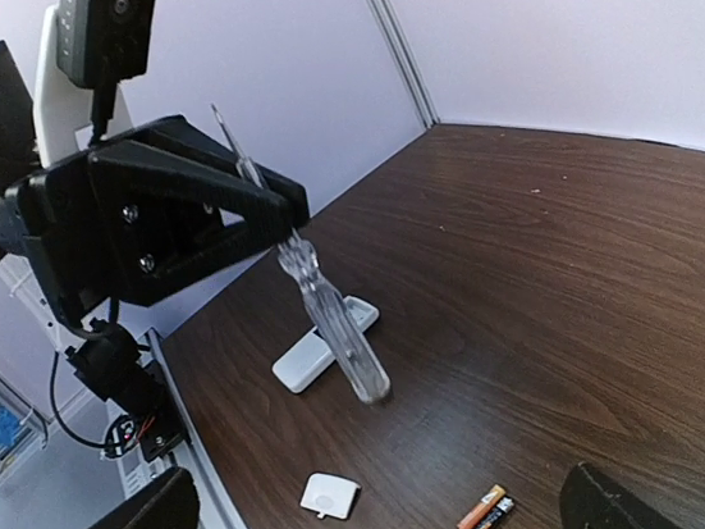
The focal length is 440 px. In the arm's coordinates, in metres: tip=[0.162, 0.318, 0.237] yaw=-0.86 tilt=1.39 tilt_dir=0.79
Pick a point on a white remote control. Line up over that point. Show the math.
White remote control: pixel (303, 364)
Where the gripper would land: below the image
Offset right in the image ≈ -0.178 m
Offset up in the image ≈ 0.273 m
Image right, in the arm's axes = (cos(yaw), sin(yaw)) = (cos(-0.86), sin(-0.86)) = (0.652, -0.758)
Image up, in the arm's axes = (-sin(yaw), cos(yaw)) = (0.758, 0.652)
Move = offset right × image right + offset up × image up = -0.178 × (0.652, -0.758) + 0.273 × (0.758, 0.652) = (0.091, 0.313) m
Goal = tip + move = (0.162, 0.318) + (0.091, 0.313) = (0.253, 0.631) m
Distance to move = √(0.091² + 0.313²) = 0.326 m
Lined up before moving (within 0.02 m)? 0.326 ≥ 0.02, so no
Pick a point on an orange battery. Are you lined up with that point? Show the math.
Orange battery: pixel (497, 493)
Where the gripper would land: below the image
Offset right in the image ≈ -0.003 m
Offset up in the image ≈ 0.090 m
Image right, in the arm's axes = (cos(yaw), sin(yaw)) = (cos(-0.86), sin(-0.86)) = (0.652, -0.758)
Image up, in the arm's axes = (-sin(yaw), cos(yaw)) = (0.758, 0.652)
Move = offset right × image right + offset up × image up = -0.003 × (0.652, -0.758) + 0.090 × (0.758, 0.652) = (0.066, 0.061) m
Goal = tip + move = (0.162, 0.318) + (0.066, 0.061) = (0.228, 0.379) m
Distance to move = √(0.066² + 0.061²) = 0.090 m
Lined up (within 0.02 m)? 0.090 ≥ 0.02, so no
